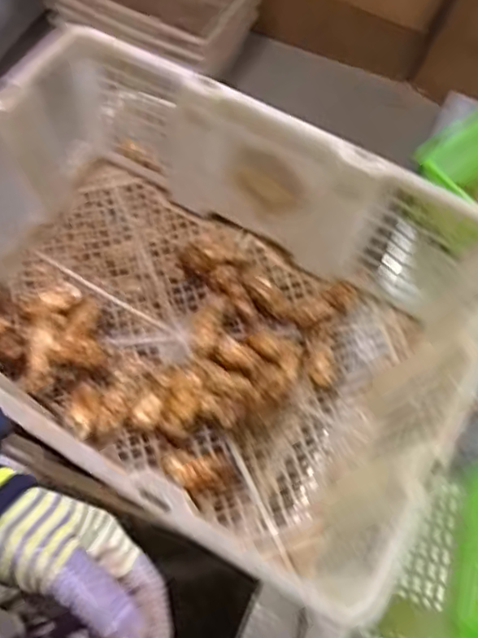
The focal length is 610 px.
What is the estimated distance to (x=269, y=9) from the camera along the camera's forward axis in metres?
1.896

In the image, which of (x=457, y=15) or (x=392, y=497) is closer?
(x=392, y=497)

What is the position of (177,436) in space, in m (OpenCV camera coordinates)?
(-0.060, 0.109, 0.569)

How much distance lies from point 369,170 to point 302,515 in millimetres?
313

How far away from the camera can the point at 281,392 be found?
0.570m

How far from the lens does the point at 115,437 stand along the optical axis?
57.9cm

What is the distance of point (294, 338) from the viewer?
64.9 cm

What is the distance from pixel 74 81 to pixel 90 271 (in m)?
0.202

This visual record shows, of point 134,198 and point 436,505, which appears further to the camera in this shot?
point 134,198

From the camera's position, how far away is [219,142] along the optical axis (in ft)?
2.004

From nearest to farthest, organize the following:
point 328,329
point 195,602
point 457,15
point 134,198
point 328,329, point 134,198, point 195,602, point 457,15

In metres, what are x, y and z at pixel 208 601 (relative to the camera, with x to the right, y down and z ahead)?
(-0.053, 0.448, 0.979)

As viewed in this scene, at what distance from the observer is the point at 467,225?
537mm

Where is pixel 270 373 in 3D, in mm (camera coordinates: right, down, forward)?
(27, 50, 577)

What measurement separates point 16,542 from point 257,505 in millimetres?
313

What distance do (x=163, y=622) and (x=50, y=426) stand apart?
0.151m

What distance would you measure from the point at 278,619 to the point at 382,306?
1.082ft

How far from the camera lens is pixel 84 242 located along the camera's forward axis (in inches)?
26.99

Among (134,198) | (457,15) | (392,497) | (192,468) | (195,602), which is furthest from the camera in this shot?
(457,15)

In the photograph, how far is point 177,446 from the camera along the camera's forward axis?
57.0 cm

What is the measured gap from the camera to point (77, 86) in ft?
2.025

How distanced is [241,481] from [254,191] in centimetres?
29.7

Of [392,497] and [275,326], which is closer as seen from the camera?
[392,497]
